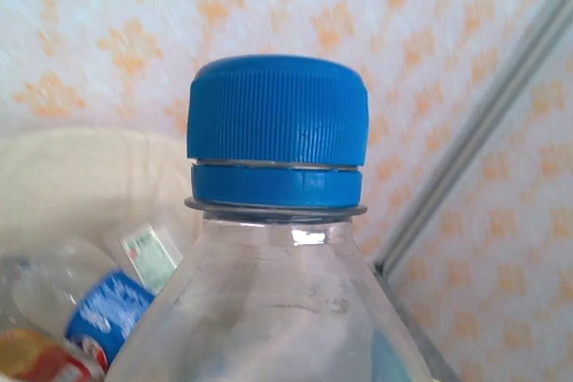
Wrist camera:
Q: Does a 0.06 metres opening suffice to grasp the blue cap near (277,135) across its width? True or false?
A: True
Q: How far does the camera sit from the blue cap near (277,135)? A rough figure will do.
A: 7 centimetres
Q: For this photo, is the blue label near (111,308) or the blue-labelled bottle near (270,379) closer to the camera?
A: The blue-labelled bottle
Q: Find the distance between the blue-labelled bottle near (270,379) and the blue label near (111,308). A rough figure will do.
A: 23 centimetres
